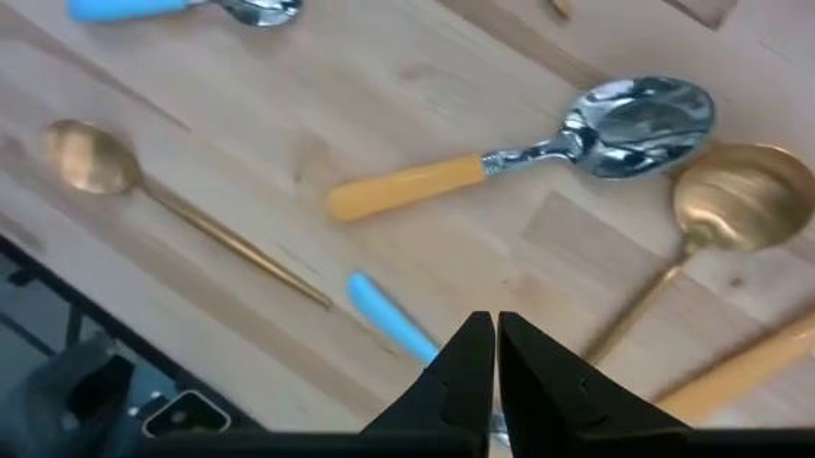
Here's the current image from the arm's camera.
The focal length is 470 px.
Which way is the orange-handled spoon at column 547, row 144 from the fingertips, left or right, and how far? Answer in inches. right by 1.2
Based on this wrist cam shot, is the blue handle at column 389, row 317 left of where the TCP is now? Yes
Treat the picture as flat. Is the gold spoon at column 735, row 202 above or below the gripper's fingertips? Above
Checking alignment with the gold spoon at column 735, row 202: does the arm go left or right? right
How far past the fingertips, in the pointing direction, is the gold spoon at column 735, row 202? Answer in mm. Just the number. 88
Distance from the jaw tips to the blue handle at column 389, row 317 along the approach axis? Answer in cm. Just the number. 14.7
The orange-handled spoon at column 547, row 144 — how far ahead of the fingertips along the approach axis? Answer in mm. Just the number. 121
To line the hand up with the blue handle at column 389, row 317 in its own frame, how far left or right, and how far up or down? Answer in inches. left by 2.0, then down by 3.0
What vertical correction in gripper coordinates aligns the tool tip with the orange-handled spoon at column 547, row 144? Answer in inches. up by 1.1
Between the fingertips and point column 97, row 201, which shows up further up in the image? Point column 97, row 201
